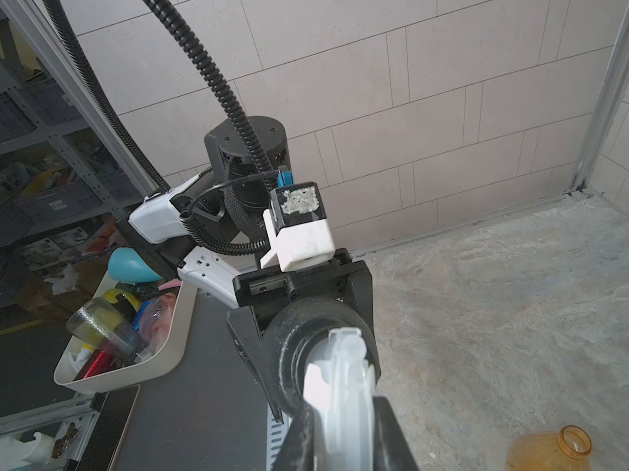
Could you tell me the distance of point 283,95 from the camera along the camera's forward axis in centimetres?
61.2

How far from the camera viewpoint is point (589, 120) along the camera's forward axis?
0.665 meters

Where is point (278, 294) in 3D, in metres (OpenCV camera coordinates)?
(-0.028, 0.046, 0.251)

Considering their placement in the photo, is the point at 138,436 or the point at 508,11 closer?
the point at 508,11

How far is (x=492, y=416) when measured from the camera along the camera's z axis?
46.1 centimetres

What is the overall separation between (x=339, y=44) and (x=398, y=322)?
1.706 ft

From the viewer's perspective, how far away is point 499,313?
57.0 cm

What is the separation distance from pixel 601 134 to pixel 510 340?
20.52 inches

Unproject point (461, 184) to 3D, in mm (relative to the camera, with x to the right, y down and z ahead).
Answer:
(385, -121, 760)

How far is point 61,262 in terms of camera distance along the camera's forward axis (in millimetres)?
2278

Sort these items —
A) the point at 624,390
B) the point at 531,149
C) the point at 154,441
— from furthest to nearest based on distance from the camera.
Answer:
1. the point at 531,149
2. the point at 154,441
3. the point at 624,390

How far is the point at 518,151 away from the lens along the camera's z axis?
70.9cm

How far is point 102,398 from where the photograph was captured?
0.689 metres

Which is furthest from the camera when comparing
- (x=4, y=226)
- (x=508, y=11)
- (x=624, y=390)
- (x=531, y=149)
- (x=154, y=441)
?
(x=4, y=226)

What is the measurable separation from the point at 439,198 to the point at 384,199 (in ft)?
0.497

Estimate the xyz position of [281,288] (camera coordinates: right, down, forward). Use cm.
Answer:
(-2.7, 4.2, 25.4)

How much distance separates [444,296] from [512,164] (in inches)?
14.94

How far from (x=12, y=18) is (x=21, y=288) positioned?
2461 mm

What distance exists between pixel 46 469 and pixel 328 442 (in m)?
0.814

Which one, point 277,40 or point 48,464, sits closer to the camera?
point 277,40

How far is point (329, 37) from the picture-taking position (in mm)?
554

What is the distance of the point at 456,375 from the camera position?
0.520 m

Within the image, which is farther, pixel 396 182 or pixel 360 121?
pixel 396 182
